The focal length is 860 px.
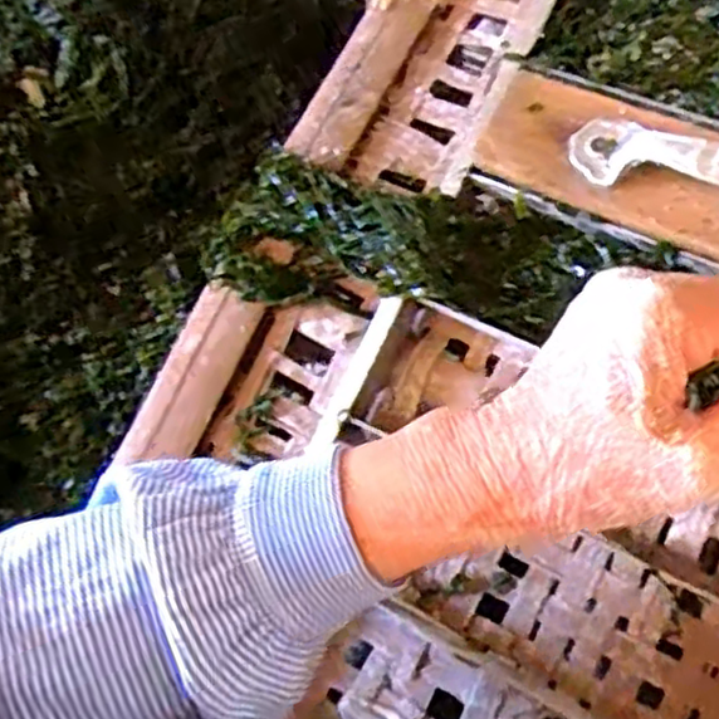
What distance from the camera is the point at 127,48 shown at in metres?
0.654

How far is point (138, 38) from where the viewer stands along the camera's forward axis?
658mm

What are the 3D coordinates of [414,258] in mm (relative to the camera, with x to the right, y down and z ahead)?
(26, -46, 389)

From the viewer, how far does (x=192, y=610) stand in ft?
0.834

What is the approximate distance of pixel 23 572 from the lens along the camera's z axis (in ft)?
0.888

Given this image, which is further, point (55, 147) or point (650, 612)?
point (55, 147)

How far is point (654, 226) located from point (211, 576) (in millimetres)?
223

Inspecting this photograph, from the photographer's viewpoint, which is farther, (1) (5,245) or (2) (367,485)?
(1) (5,245)

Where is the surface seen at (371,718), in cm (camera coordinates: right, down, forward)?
(0.8, 15.3, 38.0)

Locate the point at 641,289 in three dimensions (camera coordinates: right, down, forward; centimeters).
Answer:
(8.3, -2.0, 24.1)

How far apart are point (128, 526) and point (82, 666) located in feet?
0.129

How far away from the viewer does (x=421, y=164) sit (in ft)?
1.440

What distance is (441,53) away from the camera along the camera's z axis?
453 millimetres

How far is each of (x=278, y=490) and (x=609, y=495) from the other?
102 millimetres

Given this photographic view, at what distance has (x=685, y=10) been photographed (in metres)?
0.388

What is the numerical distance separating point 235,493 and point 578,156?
0.209m

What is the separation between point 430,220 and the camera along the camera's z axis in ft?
1.262

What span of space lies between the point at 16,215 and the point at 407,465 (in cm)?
47.6

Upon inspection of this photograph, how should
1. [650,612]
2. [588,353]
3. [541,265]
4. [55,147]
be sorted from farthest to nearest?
[55,147] > [541,265] > [650,612] > [588,353]

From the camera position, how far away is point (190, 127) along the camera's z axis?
666mm

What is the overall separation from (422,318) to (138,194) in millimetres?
330

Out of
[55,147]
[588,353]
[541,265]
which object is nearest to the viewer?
[588,353]

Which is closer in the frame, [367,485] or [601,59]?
[367,485]
